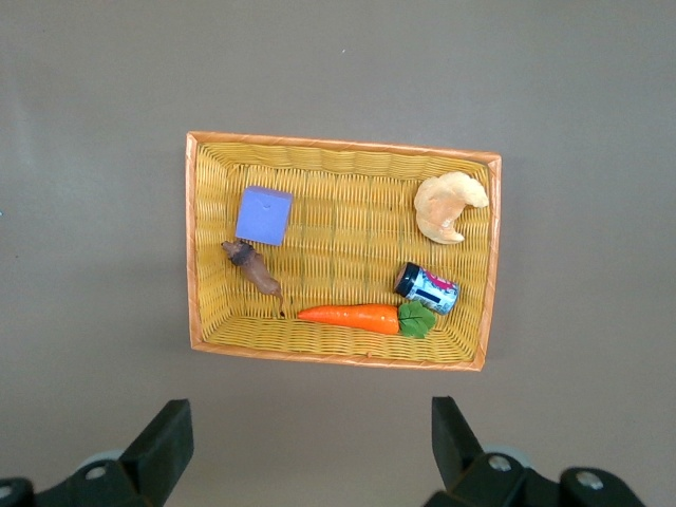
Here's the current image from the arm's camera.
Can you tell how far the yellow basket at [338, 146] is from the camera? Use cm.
50.1 centimeters
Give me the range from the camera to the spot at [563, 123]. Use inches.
21.9 inches
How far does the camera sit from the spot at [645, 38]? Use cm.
54.2 centimeters
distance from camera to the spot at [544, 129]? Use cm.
55.9 centimeters
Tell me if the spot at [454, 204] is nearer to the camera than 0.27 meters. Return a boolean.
false
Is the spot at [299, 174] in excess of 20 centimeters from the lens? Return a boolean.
true
